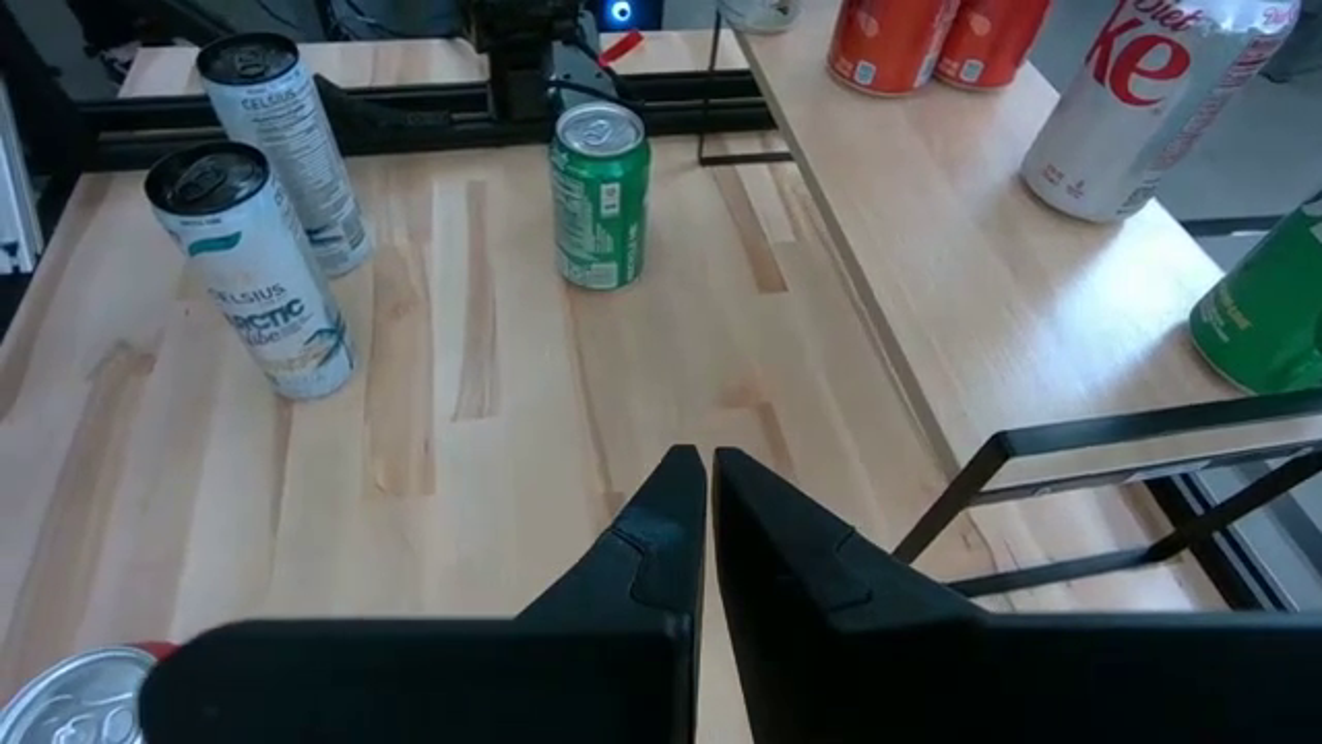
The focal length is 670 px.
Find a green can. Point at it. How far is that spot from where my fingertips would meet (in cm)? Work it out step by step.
Where the fingertips would meet: pixel (721, 479), depth ~ 10.9 cm
Green can: pixel (600, 147), depth ~ 40.8 cm
Ahead = object depth - fingertip depth = 40.8 - 10.9 = 29.9 cm
Right of the fingertips ~ -4.5 cm
Down from the fingertips ~ -15.1 cm
Distance = sqrt(ahead**2 + right**2 + down**2) = sqrt(29.9**2 + (-4.5)**2 + (-15.1)**2) = 33.8 cm
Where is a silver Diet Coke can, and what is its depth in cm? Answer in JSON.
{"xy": [1178, 52], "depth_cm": 28.2}
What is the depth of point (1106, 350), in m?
0.305
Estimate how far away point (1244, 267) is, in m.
0.282
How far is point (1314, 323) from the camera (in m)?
0.257
